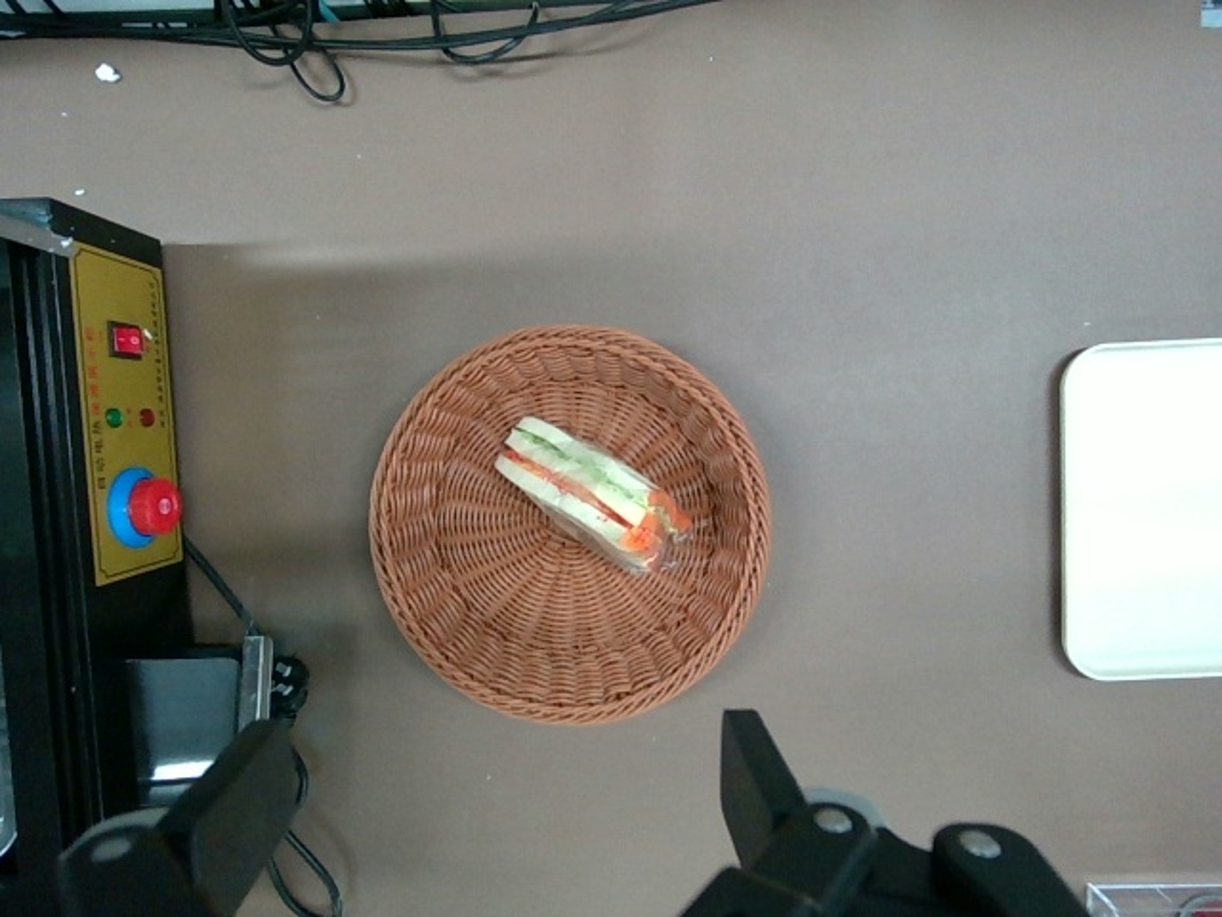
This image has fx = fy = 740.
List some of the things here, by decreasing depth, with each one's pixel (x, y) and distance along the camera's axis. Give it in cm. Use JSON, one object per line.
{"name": "brown wicker basket", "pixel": [518, 616], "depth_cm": 58.8}
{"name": "white plastic tray", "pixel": [1142, 423], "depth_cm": 57.6}
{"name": "wrapped sandwich", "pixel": [589, 493], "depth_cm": 48.3}

